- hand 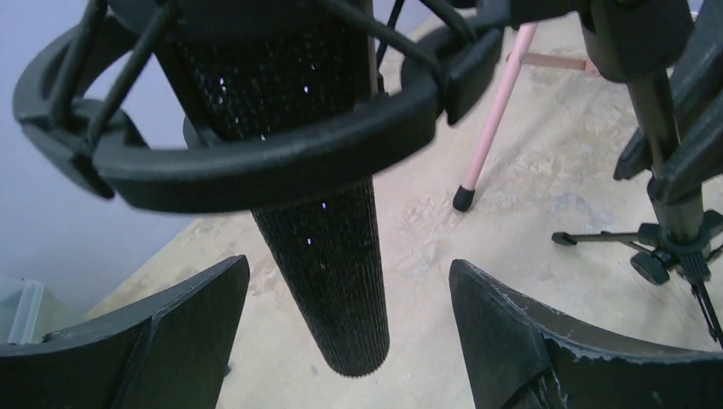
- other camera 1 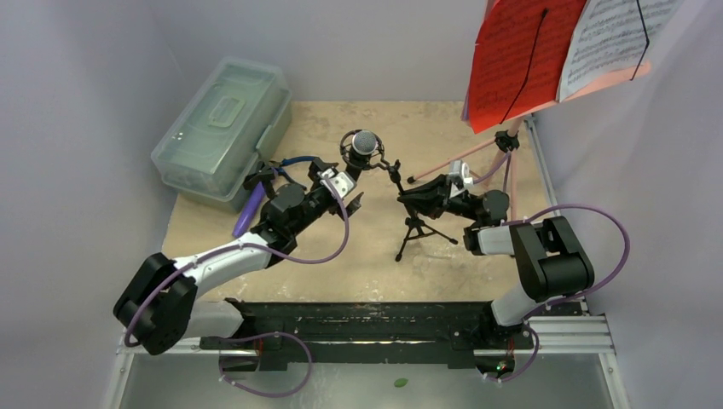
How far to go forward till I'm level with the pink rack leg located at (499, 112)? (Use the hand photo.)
21.6 cm
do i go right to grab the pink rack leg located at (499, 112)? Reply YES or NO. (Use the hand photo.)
YES
